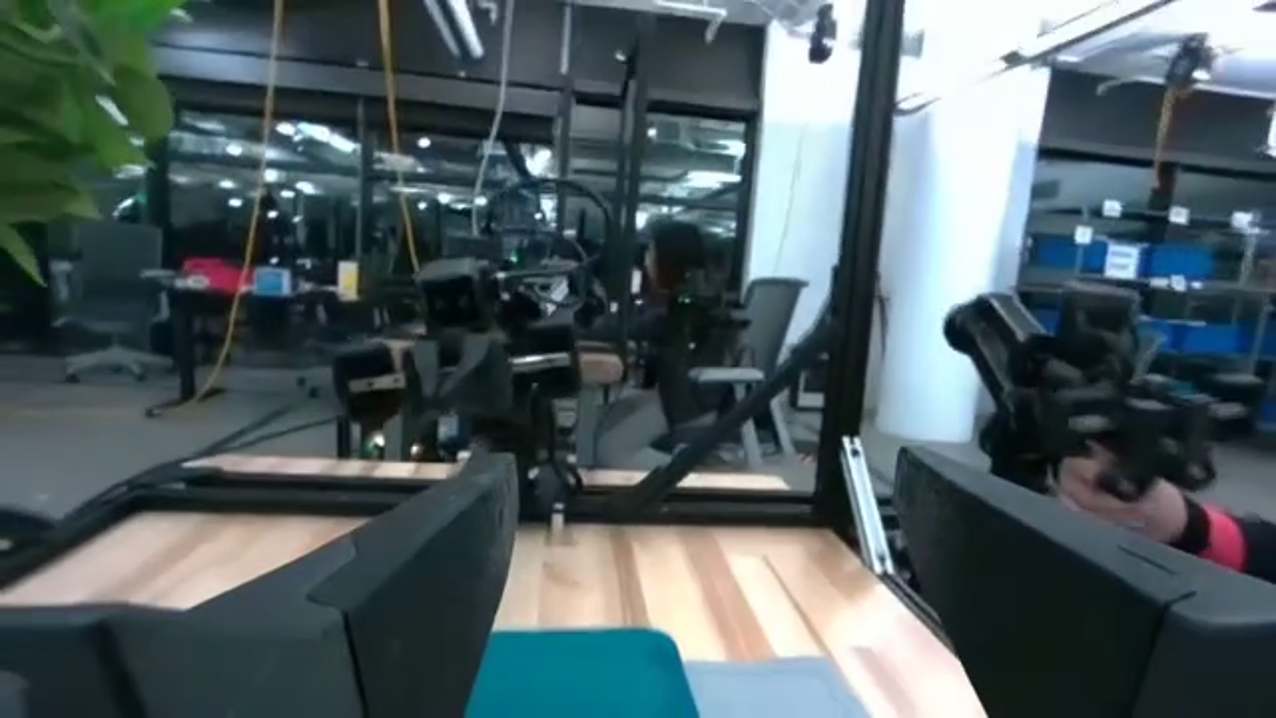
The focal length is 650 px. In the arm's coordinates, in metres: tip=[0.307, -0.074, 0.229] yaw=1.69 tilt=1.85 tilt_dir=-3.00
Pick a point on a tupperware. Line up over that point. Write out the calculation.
Tupperware: at (581, 669)
Going straight down, the gripper lands: below the picture
Gap right in the picture ≈ -0.030 m
Gap up in the picture ≈ 0.245 m
Picture right, in the arm's axes = (cos(yaw), sin(yaw)) = (cos(1.69), sin(1.69)) = (-0.119, 0.993)
Picture up, in the arm's axes = (-sin(yaw), cos(yaw)) = (-0.993, -0.119)
Move = gap right × picture right + gap up × picture up = -0.030 × (-0.119, 0.993) + 0.245 × (-0.993, -0.119) = (-0.240, -0.059) m
Target = tip + move = (0.307, -0.074) + (-0.240, -0.059) = (0.067, -0.133) m
Distance to move = √((-0.240)² + (-0.059)²) = 0.247 m
Lined up before moving (within 0.02 m)? 0.247 ≥ 0.02, so no
